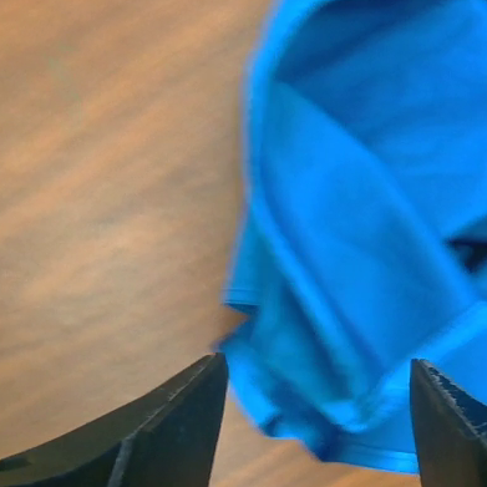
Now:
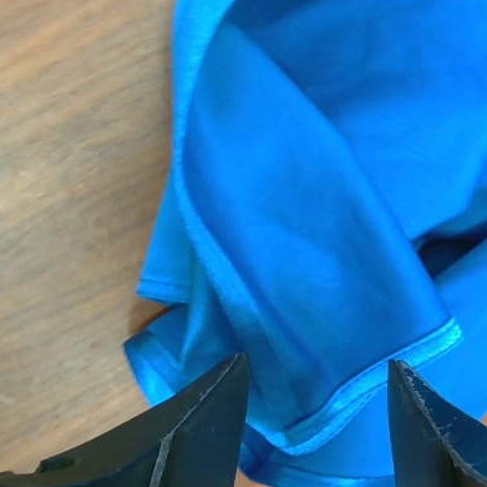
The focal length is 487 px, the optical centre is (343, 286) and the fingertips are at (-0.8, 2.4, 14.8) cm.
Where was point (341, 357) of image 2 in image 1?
[390, 341]
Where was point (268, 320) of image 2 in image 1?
[329, 312]
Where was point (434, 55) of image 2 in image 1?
[453, 86]
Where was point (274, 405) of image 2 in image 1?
[336, 388]
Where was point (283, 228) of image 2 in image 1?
[336, 238]
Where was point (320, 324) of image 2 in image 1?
[371, 315]
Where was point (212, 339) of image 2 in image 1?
[281, 330]
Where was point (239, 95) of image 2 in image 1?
[293, 136]
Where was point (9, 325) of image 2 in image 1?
[130, 335]
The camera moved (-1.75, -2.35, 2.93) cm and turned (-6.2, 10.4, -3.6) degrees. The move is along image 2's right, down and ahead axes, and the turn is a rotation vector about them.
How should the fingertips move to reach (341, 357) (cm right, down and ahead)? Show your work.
Match in image 1: (390, 341)
Lens distortion: small
With the camera's turn undone = (390, 341) rotated by (6.2, -10.4, 3.6) degrees = (299, 288)
Parallax in y = 288 − 357 = -69 px
Pixels from centre = 288 − 286 = 2 px
Depth = (focal length × move down − pixels from centre × move ahead) / parallax = (487 × (-2.35) − 2 × 2.93) / (-69) = (-1144.45 − 5.86) / (-69) = -1150.31 / (-69) = 16.7 cm
Right of the camera = (x − centre x) × depth / focal length = (341 − 343) × 16.7 / 487 = -0.1 cm
Down from the camera = (y − centre y) × depth / focal length = (357 − 286) × 16.7 / 487 = 2.4 cm
Offset = (right, down, depth) − fingertips = (-0.1, 2.4, 16.7) − (-0.8, 2.4, 14.8) = (0.7, 0.0, 1.9) cm
If I closed now, would that point be between the fingertips? maybe
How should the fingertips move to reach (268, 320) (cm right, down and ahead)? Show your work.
Match in image 1: (329, 312)
Lens distortion: small
With the camera's turn undone = (329, 312) rotated by (6.2, -10.4, 3.6) degrees = (239, 255)
Parallax in y = 255 − 320 = -65 px
Pixels from centre = 255 − 286 = -31 px
Depth = (focal length × move down − pixels from centre × move ahead) / parallax = (487 × (-2.35) − (-31) × 2.93) / (-65) = (-1144.45 − (-90.83)) / (-65) = -1053.62 / (-65) = 16.2 cm
Right of the camera = (x − centre x) × depth / focal length = (268 − 343) × 16.2 / 487 = -2.5 cm
Down from the camera = (y − centre y) × depth / focal length = (320 − 286) × 16.2 / 487 = 1.1 cm
Offset = (right, down, depth) − fingertips = (-2.5, 1.1, 16.2) − (-0.8, 2.4, 14.8) = (-1.7, -1.3, 1.4) cm
If I closed now, would that point be between the fingertips? no
